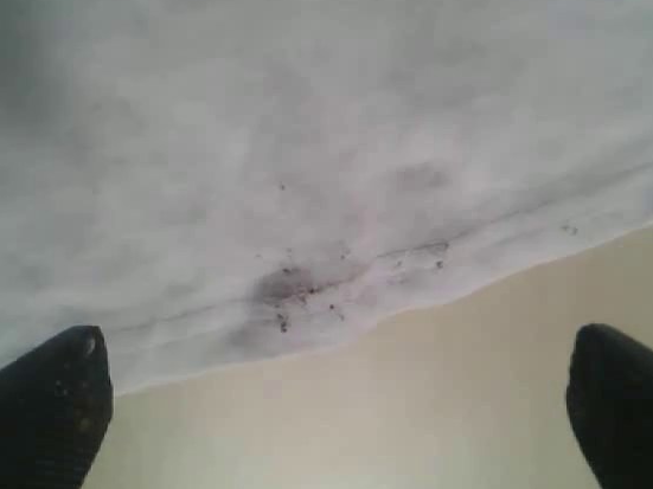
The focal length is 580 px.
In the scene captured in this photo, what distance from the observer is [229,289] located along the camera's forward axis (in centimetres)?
16.2

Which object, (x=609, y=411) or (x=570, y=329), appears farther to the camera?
(x=570, y=329)

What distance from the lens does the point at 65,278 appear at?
0.153m

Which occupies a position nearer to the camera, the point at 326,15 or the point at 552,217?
the point at 326,15

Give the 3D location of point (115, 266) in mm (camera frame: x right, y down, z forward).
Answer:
(-55, 6, 154)

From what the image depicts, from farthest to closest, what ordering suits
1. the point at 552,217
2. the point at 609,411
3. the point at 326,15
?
the point at 552,217 > the point at 326,15 > the point at 609,411

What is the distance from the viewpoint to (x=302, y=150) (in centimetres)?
14.9

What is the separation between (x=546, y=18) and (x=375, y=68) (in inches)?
1.81

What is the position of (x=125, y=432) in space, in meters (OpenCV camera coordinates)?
(-0.058, 0.054, 0.175)

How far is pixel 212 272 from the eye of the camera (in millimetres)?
159

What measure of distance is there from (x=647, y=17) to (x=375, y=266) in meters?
0.098

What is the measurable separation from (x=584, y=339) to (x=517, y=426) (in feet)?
0.336

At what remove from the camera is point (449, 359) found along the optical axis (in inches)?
7.36

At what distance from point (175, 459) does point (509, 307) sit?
111 millimetres

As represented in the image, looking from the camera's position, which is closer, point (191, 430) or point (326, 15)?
point (326, 15)

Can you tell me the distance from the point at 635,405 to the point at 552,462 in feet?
0.439

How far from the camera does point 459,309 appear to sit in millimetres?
179

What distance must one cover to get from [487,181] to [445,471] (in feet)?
0.351

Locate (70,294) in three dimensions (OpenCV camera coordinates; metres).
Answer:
(-0.066, 0.013, 0.155)

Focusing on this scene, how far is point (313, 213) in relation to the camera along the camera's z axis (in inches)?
6.17

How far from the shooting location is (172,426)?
0.177 meters

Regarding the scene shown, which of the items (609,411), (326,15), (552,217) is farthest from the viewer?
(552,217)

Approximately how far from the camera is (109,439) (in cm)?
17.5
